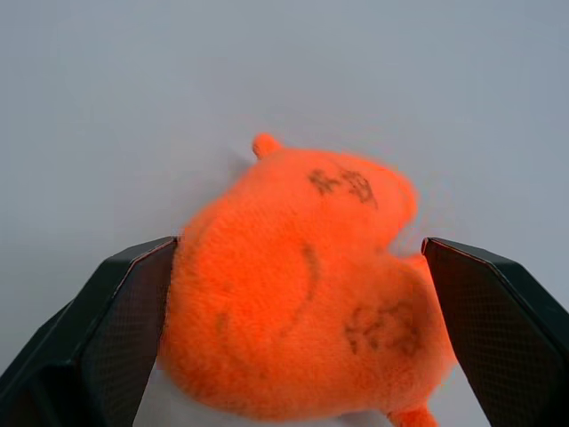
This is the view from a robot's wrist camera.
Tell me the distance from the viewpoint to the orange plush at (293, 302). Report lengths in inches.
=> That's 3.4in.
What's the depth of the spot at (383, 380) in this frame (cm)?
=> 8.8cm from the camera.
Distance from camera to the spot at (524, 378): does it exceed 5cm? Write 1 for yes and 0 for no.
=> 1
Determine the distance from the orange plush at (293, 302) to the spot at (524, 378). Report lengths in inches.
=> The distance is about 1.9in.
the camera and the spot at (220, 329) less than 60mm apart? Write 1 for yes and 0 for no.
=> 0
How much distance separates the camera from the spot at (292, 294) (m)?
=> Depth: 0.086m.
